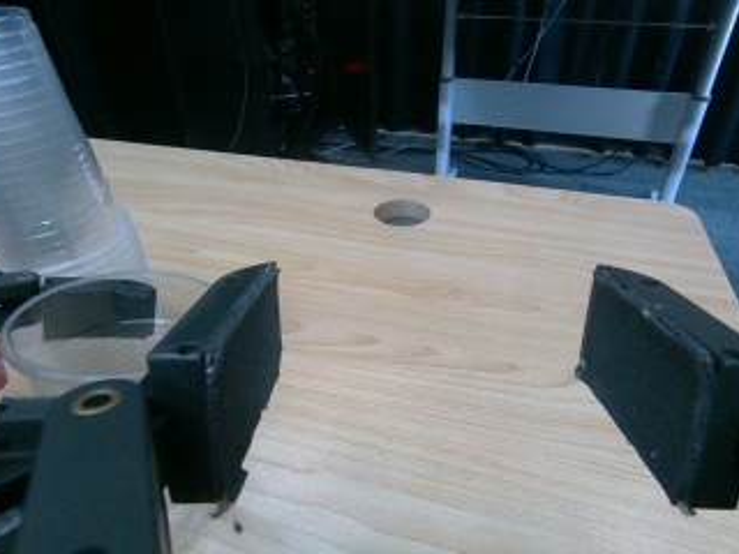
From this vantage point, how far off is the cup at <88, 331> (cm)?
Approximately 19.1 centimeters.
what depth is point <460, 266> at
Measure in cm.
Roughly 37.3 centimeters.
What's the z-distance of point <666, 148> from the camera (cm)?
Depth: 193.7 centimeters.
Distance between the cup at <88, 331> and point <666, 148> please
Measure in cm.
Approximately 222.6 centimeters.
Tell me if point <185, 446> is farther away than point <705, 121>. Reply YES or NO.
NO.
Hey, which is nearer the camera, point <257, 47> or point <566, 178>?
I'd say point <257, 47>.
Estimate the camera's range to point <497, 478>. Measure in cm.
Maybe 23.0 centimeters.
